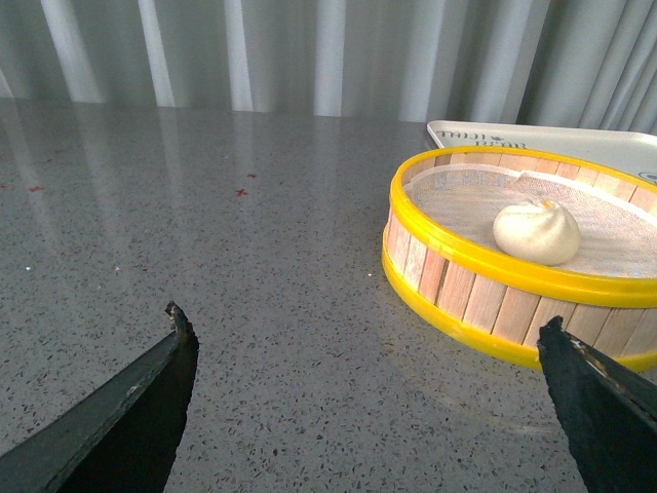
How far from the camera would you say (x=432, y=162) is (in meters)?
0.371

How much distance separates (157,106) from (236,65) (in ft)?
0.566

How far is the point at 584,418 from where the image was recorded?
0.084 metres

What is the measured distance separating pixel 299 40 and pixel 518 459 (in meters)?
0.679

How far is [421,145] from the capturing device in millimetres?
613

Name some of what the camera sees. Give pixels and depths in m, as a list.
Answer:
- basket (482, 299): 0.238 m
- bun (538, 232): 0.278 m

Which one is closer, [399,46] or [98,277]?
[98,277]

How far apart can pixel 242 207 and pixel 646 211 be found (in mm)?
352

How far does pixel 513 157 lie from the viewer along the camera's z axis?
1.278 ft

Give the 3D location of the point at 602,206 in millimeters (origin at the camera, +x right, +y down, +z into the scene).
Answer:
(242, -40, 359)

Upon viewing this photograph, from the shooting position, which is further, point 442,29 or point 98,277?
point 442,29

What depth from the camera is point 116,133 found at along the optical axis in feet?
1.937

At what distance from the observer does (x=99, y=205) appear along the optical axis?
0.391 m

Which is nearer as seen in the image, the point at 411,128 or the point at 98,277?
the point at 98,277

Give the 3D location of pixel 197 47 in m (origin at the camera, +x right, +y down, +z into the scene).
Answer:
(-0.221, -0.346, 0.688)

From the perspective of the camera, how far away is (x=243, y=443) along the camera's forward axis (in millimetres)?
194

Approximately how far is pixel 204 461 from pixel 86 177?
0.381m

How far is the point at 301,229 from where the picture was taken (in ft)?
1.218
